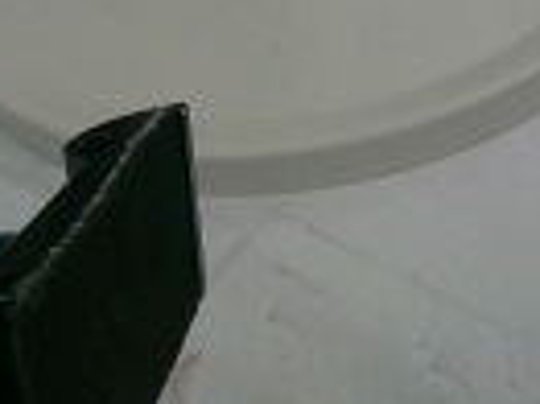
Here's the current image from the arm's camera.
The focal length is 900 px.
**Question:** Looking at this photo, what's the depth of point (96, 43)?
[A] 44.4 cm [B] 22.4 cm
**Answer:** B

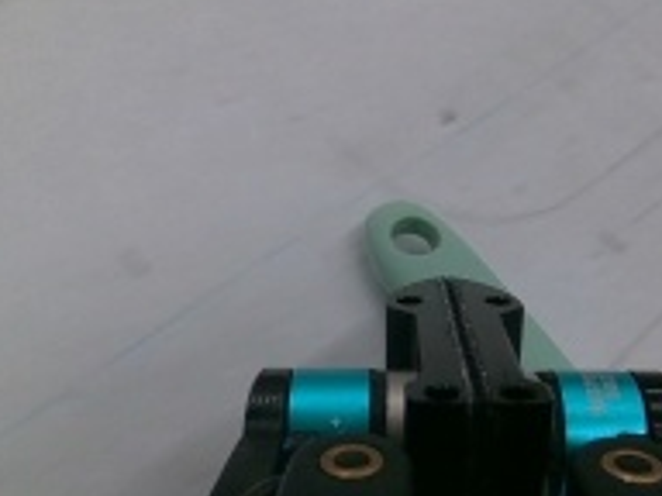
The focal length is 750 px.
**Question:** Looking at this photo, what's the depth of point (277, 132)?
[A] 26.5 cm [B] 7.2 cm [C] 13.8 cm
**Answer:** C

